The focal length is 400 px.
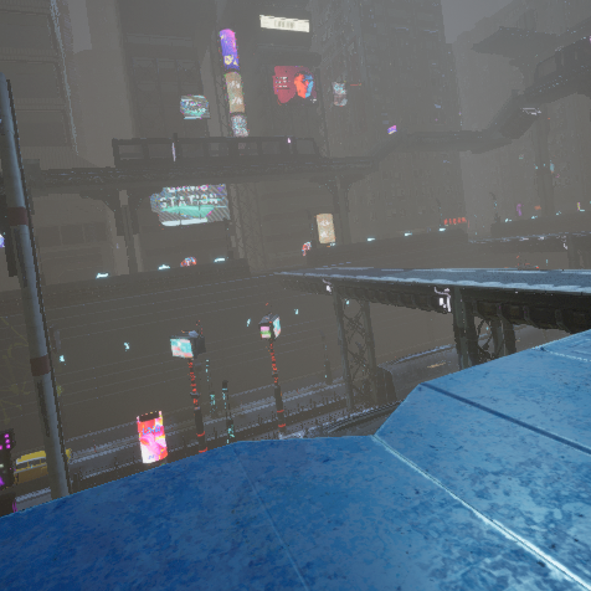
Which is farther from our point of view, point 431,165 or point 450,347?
point 431,165

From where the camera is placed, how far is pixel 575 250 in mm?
43307

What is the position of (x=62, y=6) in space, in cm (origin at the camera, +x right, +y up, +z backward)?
(-4557, 5664, -7263)

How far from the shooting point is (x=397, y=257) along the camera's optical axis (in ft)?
165

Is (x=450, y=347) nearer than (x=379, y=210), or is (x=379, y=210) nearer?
(x=450, y=347)

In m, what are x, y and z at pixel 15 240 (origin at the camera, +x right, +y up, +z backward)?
(-16.05, 3.29, -22.71)

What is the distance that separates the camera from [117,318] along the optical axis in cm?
3877

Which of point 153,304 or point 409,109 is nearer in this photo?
point 153,304

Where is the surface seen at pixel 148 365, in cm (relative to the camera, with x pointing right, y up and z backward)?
(-1444, -662, -4009)

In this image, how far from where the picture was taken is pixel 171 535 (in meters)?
1.24

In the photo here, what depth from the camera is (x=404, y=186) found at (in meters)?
63.3

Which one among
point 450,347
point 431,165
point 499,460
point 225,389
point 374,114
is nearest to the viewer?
point 499,460

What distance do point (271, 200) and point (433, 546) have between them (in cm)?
5538

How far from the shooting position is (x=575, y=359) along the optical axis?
2.13 metres

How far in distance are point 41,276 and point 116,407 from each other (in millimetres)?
14461

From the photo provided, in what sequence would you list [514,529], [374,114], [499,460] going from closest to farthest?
[514,529]
[499,460]
[374,114]

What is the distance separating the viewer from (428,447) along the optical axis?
1.50 meters

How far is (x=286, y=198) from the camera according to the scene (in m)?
55.2

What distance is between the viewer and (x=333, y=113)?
68531mm

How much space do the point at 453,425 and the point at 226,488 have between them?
0.90 meters

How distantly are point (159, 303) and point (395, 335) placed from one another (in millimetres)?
28794

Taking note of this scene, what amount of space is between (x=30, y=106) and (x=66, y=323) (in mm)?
29776

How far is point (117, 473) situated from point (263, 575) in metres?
33.5
